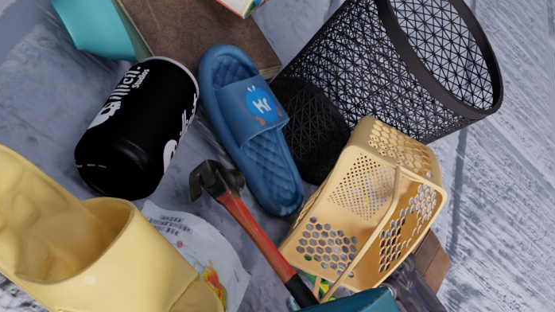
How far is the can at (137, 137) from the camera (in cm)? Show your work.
Edges: (181, 63), (98, 194)
Real size across the line of sight: about 15.3 cm
Size in the image = sqrt((181 - 98)^2 + (194 - 63)^2) = 155 px
Focal length: about 730 px
Distance = focal length * real size / size in the image = 730 * 15.3 / 155 = 72.1 cm
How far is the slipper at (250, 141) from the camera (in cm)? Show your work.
Edges: (208, 49), (301, 206)
Real size across the line of sight: about 21.2 cm
Size in the image = sqrt((301 - 208)^2 + (206 - 49)^2) = 182 px
Distance = focal length * real size / size in the image = 730 * 21.2 / 182 = 85.0 cm
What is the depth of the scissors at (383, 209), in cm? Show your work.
Edges: (400, 170), (365, 239)
Real size across the line of sight: about 10.8 cm
Size in the image = sqrt((400 - 365)^2 + (239 - 170)^2) = 77 px
Distance = focal length * real size / size in the image = 730 * 10.8 / 77 = 102.4 cm
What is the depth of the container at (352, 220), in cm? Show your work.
Edges: (417, 140), (315, 295)
Real size across the line of sight: about 20.4 cm
Size in the image = sqrt((417 - 315)^2 + (295 - 140)^2) = 186 px
Distance = focal length * real size / size in the image = 730 * 20.4 / 186 = 80.1 cm
